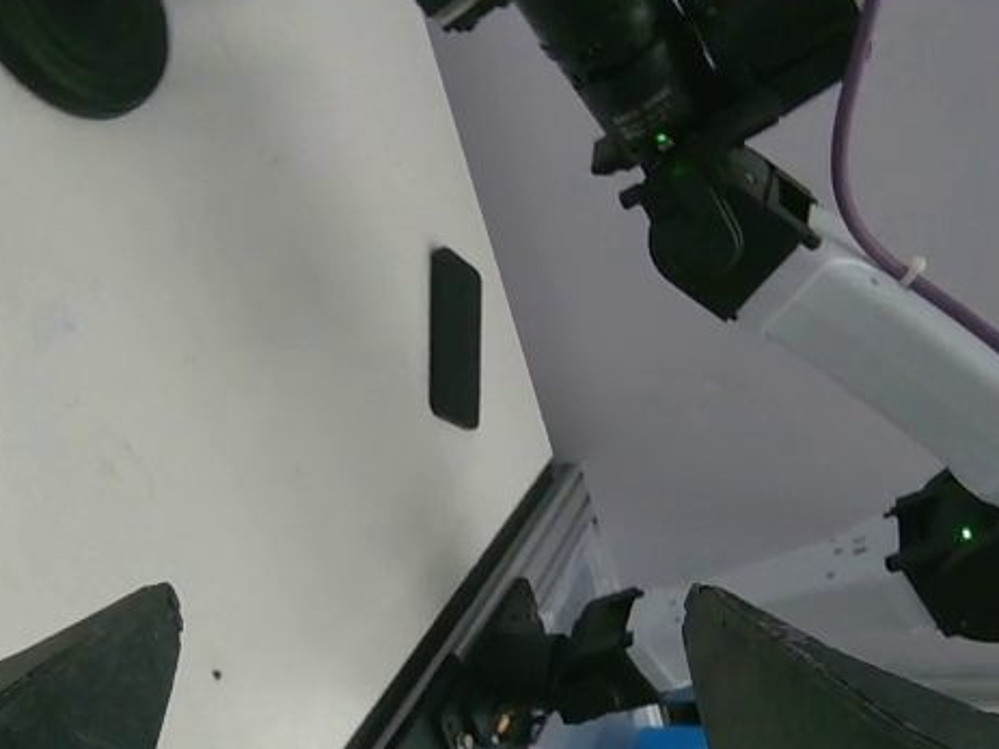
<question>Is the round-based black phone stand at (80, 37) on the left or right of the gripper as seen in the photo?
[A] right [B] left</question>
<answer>B</answer>
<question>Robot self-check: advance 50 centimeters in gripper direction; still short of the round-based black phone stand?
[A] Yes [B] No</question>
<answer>B</answer>
